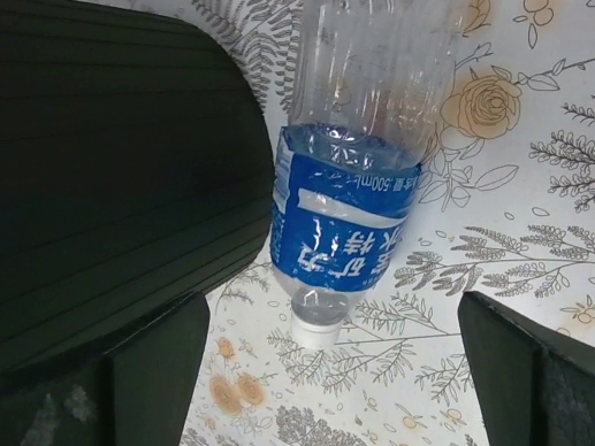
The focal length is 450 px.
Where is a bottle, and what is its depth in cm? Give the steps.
Position in the image: (379, 25)
Edges: (279, 141), (418, 162)
Apparent size = √((418 - 279)² + (162 - 141)²) = 141 px
Physical size ≈ 6.3 cm
Distance = focal length · physical size / apparent size = 450 · 6.3 / 141 = 20.1 cm
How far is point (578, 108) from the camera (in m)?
0.174
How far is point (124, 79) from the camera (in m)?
0.198
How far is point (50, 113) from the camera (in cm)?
16.6
